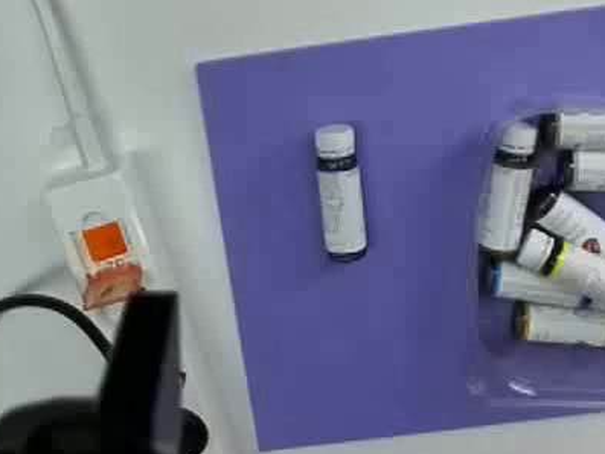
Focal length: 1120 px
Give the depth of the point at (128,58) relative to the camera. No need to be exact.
0.63 m
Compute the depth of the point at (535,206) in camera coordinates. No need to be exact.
0.66 m
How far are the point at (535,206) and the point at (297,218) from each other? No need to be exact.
0.14 m
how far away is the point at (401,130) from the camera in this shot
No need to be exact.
0.65 m
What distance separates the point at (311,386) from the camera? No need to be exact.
0.71 m
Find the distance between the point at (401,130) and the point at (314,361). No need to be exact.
0.16 m
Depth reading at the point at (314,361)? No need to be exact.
0.70 m
